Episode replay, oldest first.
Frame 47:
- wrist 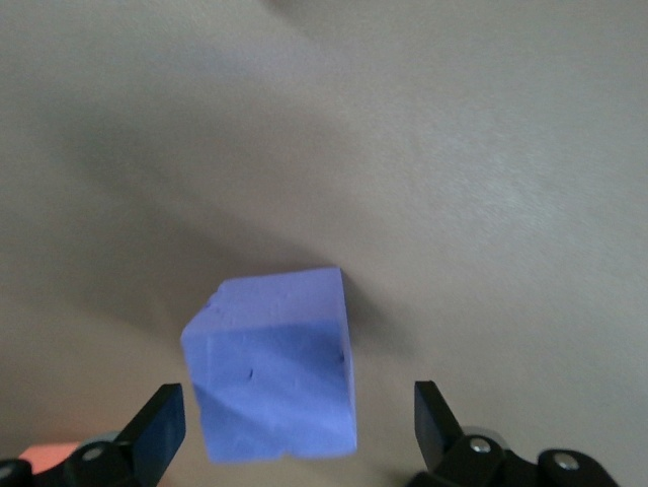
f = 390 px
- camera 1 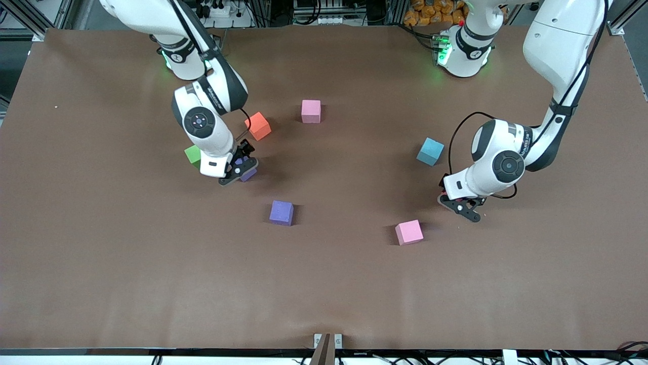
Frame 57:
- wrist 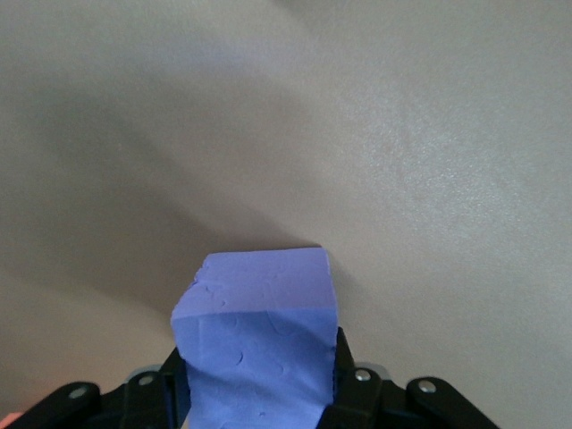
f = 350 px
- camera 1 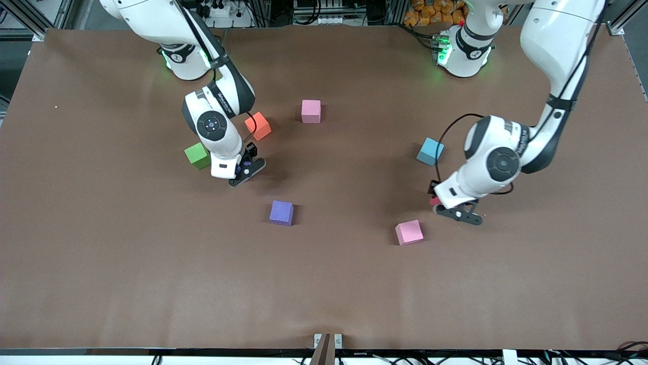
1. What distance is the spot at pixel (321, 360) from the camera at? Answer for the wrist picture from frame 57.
Approximately 4.8 inches.
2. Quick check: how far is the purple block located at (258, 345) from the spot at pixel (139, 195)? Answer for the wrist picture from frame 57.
Straight line: 3.7 inches.
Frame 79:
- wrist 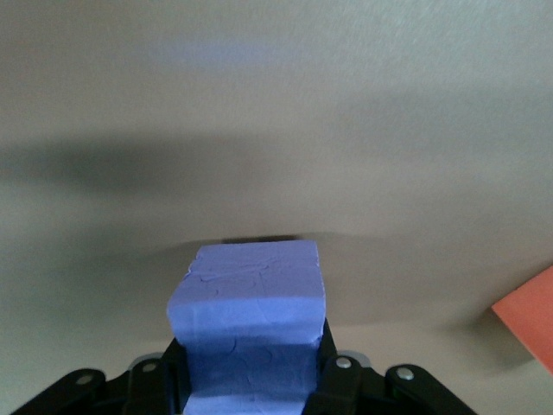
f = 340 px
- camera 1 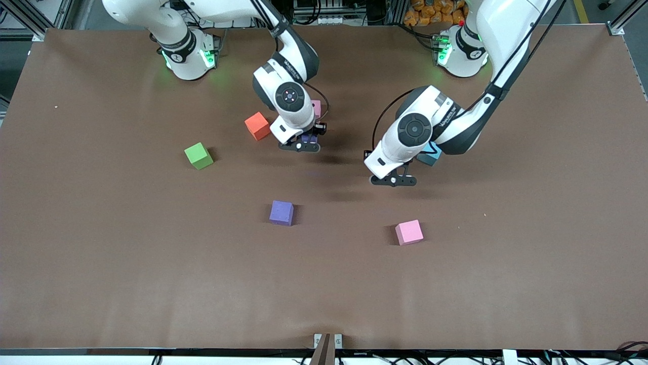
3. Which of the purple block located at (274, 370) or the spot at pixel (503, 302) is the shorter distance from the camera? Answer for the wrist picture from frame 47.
The purple block located at (274, 370) is closer to the camera.
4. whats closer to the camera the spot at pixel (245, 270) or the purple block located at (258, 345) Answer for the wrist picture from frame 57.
The purple block located at (258, 345) sits closer.
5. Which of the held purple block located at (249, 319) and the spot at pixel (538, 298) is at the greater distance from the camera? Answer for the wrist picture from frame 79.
The spot at pixel (538, 298) is farther.
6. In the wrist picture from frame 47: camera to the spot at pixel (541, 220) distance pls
The depth is 7.1 inches.
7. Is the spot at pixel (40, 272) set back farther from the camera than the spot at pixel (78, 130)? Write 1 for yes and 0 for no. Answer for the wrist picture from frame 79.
1
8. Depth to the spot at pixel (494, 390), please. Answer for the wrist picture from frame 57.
Approximately 7.5 inches.
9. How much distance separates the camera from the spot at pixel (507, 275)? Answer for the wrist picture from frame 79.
About 7.6 inches from the camera.
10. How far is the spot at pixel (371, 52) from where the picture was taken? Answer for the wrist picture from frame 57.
About 5.8 inches from the camera.
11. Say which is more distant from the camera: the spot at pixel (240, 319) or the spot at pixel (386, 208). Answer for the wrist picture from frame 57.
The spot at pixel (386, 208) sits farther back.
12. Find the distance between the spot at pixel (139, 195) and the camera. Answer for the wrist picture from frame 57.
Approximately 6.5 inches.
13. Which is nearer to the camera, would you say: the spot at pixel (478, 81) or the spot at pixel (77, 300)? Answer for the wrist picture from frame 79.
The spot at pixel (478, 81) is nearer.
